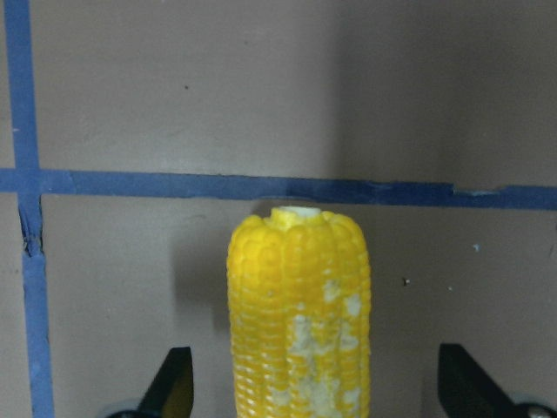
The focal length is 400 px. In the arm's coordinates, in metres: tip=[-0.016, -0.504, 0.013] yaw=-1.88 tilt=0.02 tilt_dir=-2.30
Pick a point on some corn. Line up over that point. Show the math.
Corn: at (298, 261)
Where the gripper would land: (312, 355)
Offset right in the picture ≈ -0.006 m
Offset up in the picture ≈ 0.045 m
Picture right, in the arm's axes = (cos(yaw), sin(yaw)) = (cos(-1.88), sin(-1.88)) = (-0.304, -0.953)
Picture up, in the arm's axes = (-sin(yaw), cos(yaw)) = (0.953, -0.304)
Move = offset right · picture right + offset up · picture up = -0.006 · (-0.304, -0.953) + 0.045 · (0.953, -0.304) = (0.045, -0.008) m
Target = tip + move = (-0.016, -0.504) + (0.045, -0.008) = (0.029, -0.512) m
Length of the move = √(0.045² + (-0.008)²) = 0.046 m
Already lined up (within 0.02 m)? 0.046 ≥ 0.02, so no
